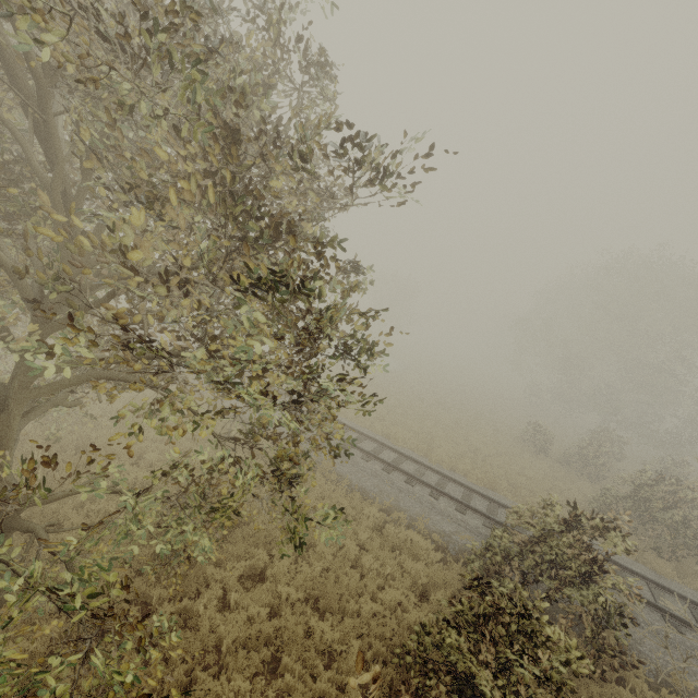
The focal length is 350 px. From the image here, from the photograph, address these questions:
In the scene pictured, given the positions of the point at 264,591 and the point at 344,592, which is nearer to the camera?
the point at 264,591

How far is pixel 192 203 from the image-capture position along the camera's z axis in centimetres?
388

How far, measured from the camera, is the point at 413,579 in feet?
30.2

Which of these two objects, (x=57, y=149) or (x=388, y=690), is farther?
(x=388, y=690)

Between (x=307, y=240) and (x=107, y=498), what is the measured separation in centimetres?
838

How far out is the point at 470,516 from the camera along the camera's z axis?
12.3 meters

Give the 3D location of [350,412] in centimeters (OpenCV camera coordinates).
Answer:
(9, 364, 1994)

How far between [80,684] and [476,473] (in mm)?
14387

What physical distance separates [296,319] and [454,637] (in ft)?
19.5

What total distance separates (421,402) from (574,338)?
17.3 m

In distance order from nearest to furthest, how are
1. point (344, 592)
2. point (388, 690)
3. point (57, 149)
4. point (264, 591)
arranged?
point (57, 149)
point (388, 690)
point (264, 591)
point (344, 592)

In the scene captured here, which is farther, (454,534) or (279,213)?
(454,534)

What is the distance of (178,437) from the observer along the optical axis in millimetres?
4086

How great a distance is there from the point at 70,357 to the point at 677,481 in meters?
20.0

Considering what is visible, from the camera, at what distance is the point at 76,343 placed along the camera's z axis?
3.06 m

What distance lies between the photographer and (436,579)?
29.8 feet

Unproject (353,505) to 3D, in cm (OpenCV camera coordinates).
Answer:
(16, 523, 1166)

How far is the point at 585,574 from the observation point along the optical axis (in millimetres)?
7793

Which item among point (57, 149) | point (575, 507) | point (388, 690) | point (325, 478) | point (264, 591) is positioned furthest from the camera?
point (325, 478)

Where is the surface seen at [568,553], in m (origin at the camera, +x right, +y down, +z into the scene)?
(4.88, 4.54, 7.75)

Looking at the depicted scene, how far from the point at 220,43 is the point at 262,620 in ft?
30.1
